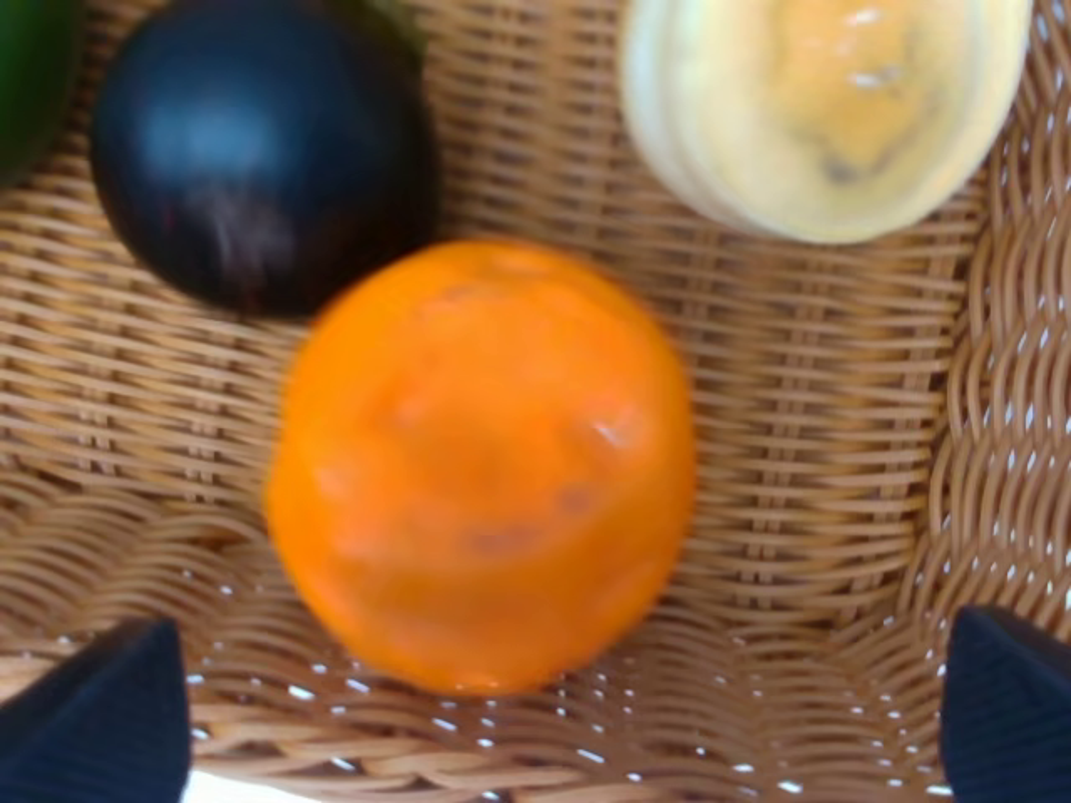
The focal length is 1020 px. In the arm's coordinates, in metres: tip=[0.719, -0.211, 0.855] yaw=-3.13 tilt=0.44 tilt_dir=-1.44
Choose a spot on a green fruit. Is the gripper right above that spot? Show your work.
Green fruit: at (42, 32)
Spot straight below the gripper: (560, 558)
Error right in the picture ≈ -0.103 m
Error up in the picture ≈ 0.105 m
Picture right, in the arm's axes = (cos(yaw), sin(yaw)) = (cos(-3.13), sin(-3.13)) = (-1.000, -0.012)
Picture up, in the arm's axes = (-sin(yaw), cos(yaw)) = (0.012, -1.000)
Move = error right × picture right + error up × picture up = -0.103 × (-1.000, -0.012) + 0.105 × (0.012, -1.000) = (0.104, -0.104) m
Target = tip + move = (0.719, -0.211) + (0.104, -0.104) = (0.823, -0.315) m
Length of the move = √(0.104² + (-0.104)²) = 0.147 m
Lined up (within 0.02 m)? 0.147 ≥ 0.02, so no
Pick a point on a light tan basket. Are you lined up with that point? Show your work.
Light tan basket: at (876, 380)
Spot straight below the gripper: (560, 558)
Error right in the picture ≈ 0.069 m
Error up in the picture ≈ 0.040 m
Picture right, in the arm's axes = (cos(yaw), sin(yaw)) = (cos(-3.13), sin(-3.13)) = (-1.000, -0.012)
Picture up, in the arm's axes = (-sin(yaw), cos(yaw)) = (0.012, -1.000)
Move = error right × picture right + error up × picture up = 0.069 × (-1.000, -0.012) + 0.040 × (0.012, -1.000) = (-0.069, -0.041) m
Target = tip + move = (0.719, -0.211) + (-0.069, -0.041) = (0.650, -0.252) m
Length of the move = √((-0.069)² + (-0.041)²) = 0.080 m
Lined up (within 0.02 m)? 0.080 ≥ 0.02, so no
